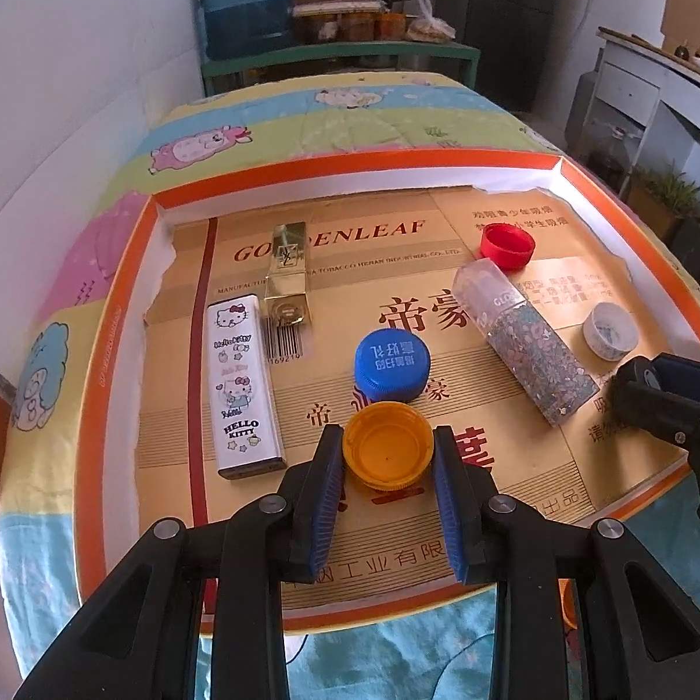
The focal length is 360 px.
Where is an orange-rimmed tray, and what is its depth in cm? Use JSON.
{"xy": [351, 175], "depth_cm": 21.2}
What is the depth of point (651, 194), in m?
0.953
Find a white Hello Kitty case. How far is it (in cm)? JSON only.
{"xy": [244, 387], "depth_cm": 12.6}
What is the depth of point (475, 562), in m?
0.065
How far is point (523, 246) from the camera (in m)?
0.187
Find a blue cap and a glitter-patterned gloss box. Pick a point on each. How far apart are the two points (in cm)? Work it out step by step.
Blue cap: pixel (392, 365), depth ≈ 13.4 cm
Glitter-patterned gloss box: pixel (526, 340), depth ≈ 13.7 cm
Offset in the image plane ≈ 5.4 cm
Depth offset = 13.7 − 13.4 = 0.3 cm
Distance = √(offset in the image plane² + depth offset²) = √(5.4² + 0.3²) = 5.4 cm
